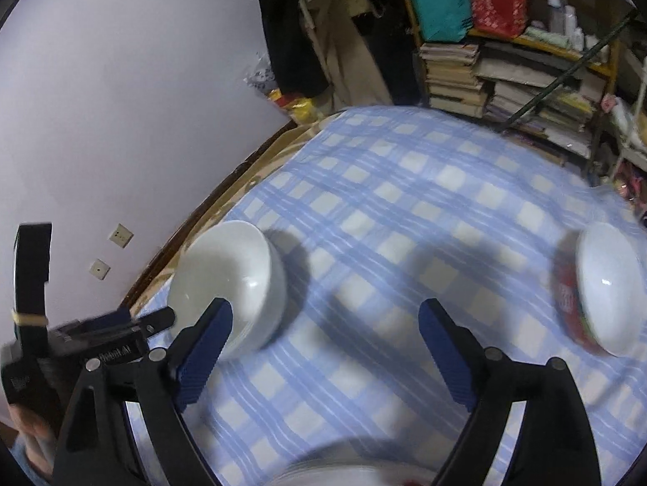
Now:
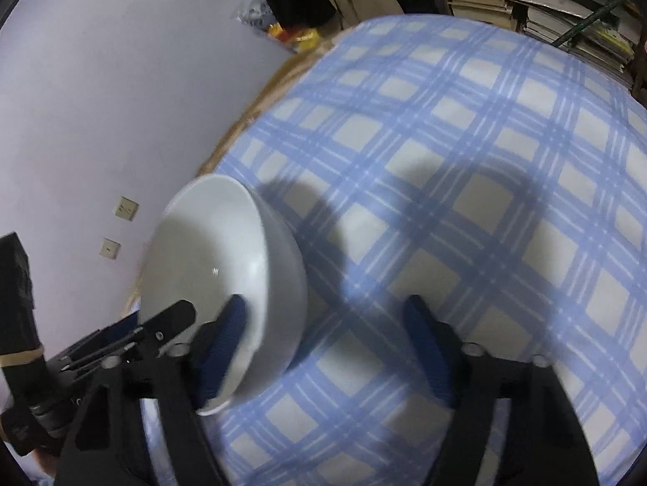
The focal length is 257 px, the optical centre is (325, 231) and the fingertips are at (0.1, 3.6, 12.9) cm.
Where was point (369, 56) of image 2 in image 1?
[342, 145]
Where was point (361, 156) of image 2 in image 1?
[326, 220]
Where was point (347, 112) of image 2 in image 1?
[321, 189]
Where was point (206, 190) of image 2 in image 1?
[230, 230]
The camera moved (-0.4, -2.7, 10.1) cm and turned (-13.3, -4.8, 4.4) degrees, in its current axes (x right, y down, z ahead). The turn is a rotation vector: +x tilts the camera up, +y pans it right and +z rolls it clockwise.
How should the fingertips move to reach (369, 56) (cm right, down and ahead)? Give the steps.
Match in image 1: (342, 145)
Lens distortion: too large to triangulate
Estimated depth ≈ 21.2 cm
Right of the camera ≈ 4.4 cm
Down from the camera ≈ -17.5 cm
Offset = (right, down, depth) − fingertips = (4.4, -17.5, 21.2) − (0.1, 3.6, 12.9) = (4.3, -21.1, 8.3) cm
Between the fingers? no
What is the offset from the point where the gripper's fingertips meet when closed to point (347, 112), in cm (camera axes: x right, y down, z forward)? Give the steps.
Match in image 1: (321, 189)
Lens distortion: too large to triangulate
Estimated depth ≈ 18.8 cm
Right of the camera ≈ 1.7 cm
Down from the camera ≈ -9.4 cm
Offset = (right, down, depth) − fingertips = (1.7, -9.4, 18.8) − (0.1, 3.6, 12.9) = (1.6, -13.0, 5.9) cm
Between the fingers? no
